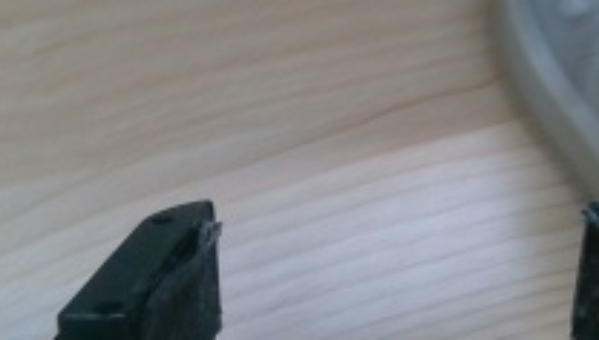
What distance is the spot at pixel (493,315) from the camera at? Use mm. Estimated at 157 mm.
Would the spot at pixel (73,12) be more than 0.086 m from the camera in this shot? Yes
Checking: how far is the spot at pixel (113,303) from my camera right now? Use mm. Roughly 72 mm.
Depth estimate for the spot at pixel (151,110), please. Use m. Roughly 0.189 m from the viewpoint.
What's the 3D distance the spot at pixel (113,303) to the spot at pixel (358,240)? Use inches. 4.1 in
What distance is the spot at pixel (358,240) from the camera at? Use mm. The camera is 168 mm from the spot at pixel (358,240).
